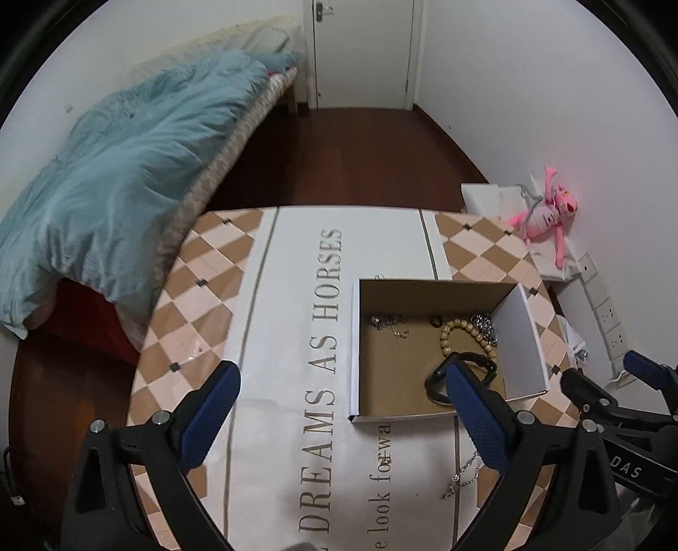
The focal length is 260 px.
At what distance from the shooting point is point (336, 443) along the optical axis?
21.2cm

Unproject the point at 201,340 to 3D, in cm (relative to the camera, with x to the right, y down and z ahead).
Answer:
(-16.2, 6.1, 26.6)

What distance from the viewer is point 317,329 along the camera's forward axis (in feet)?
0.913

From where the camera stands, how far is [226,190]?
1.176 m

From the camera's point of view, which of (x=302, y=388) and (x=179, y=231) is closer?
(x=302, y=388)

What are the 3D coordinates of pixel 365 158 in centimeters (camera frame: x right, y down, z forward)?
(13.2, -73.0, 133.2)

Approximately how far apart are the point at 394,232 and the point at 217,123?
1.672 feet

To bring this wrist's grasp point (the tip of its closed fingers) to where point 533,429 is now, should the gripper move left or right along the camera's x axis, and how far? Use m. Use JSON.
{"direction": "right", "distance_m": 0.060}

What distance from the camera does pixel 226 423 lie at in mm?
216

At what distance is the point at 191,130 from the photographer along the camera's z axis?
16.20 inches

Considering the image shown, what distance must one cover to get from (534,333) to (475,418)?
0.180 meters

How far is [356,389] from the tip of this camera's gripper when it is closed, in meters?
0.060

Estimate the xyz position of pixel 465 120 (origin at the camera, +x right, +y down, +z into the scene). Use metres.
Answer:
(0.727, -0.985, 1.170)

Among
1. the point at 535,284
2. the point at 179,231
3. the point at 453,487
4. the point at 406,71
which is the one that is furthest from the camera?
the point at 406,71

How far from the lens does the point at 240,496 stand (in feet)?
0.570

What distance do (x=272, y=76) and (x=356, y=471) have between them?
5.451 feet

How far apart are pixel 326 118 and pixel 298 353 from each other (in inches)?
80.47

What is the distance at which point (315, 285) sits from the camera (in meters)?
0.311

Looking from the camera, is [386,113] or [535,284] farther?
[386,113]

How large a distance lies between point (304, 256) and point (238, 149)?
0.526 meters

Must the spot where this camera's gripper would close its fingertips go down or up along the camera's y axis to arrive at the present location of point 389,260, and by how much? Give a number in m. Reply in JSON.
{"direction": "up", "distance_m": 0.071}

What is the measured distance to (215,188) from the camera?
53.1cm

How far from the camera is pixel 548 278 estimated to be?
63.6cm

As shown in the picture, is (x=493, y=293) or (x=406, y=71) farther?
(x=406, y=71)

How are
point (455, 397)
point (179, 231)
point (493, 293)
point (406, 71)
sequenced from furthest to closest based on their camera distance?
1. point (406, 71)
2. point (179, 231)
3. point (493, 293)
4. point (455, 397)

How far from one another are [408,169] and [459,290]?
1246 millimetres

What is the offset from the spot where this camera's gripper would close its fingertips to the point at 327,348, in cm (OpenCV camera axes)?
(-1.4, 2.9, 13.6)
